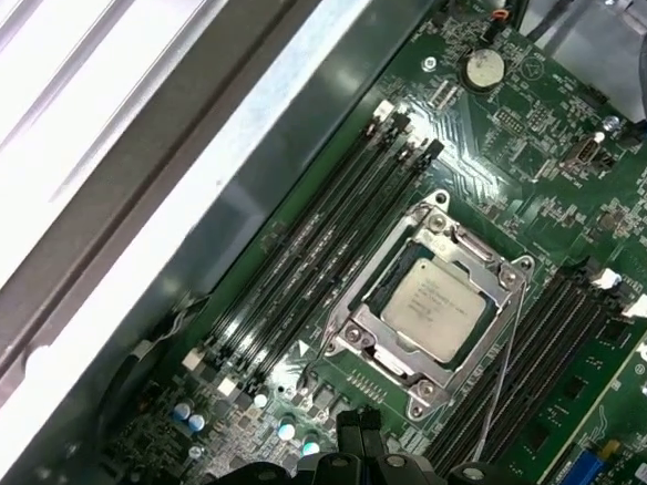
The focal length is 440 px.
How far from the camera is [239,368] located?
213 millimetres

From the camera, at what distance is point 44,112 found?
9.16 inches

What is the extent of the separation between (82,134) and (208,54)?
197 mm

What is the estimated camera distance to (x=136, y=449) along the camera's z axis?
217mm

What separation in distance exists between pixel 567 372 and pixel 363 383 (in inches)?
4.05

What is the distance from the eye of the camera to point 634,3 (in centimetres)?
24.2

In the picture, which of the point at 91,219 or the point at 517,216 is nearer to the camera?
the point at 91,219

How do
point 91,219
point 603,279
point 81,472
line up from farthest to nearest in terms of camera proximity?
point 603,279 → point 81,472 → point 91,219

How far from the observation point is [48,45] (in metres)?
0.232

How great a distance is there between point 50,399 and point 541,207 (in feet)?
0.741

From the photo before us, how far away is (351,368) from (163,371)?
94mm

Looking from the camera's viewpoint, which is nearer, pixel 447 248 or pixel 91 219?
pixel 91 219

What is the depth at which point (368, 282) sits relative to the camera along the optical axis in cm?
22.1

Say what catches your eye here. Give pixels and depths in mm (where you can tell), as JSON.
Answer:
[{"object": "cpu cover", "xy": [456, 239], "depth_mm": 219}, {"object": "thin wire locking lever", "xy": [503, 371]}]

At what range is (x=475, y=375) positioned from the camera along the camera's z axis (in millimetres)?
224

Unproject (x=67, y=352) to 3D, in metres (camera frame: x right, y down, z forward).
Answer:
(-0.042, 0.018, 0.072)

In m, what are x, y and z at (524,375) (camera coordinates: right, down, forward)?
(0.102, 0.068, 0.220)

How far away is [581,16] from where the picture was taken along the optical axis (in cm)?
24.4
